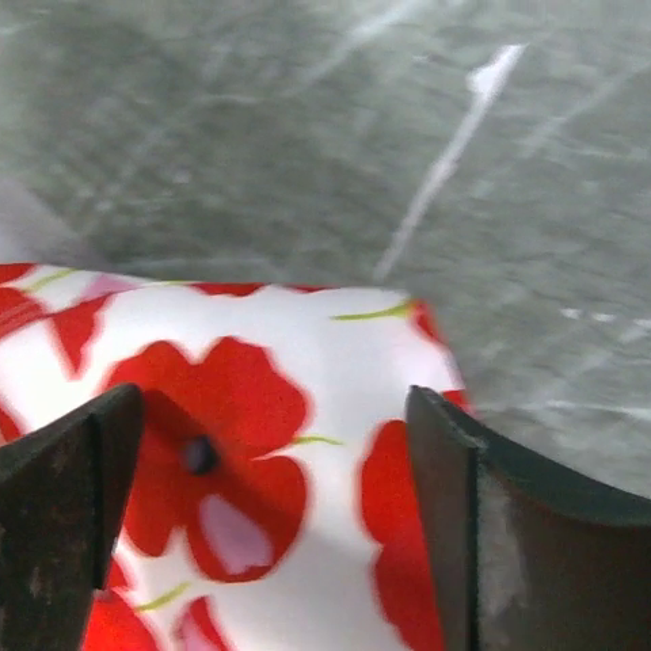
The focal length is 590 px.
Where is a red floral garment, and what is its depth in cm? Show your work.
Position in the image: (228, 417)
Edge pixels: (203, 357), (222, 580)
Span in pixels = √((222 − 203)² + (580 − 357)²) = 224 px
Real span ≈ 5.4 cm
Depth = focal length × real span ÷ span in pixels = 590 × 5.4 ÷ 224 = 14.2 cm
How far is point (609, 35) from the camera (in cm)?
19.8
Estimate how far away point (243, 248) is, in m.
0.262
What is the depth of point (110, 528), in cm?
12.4
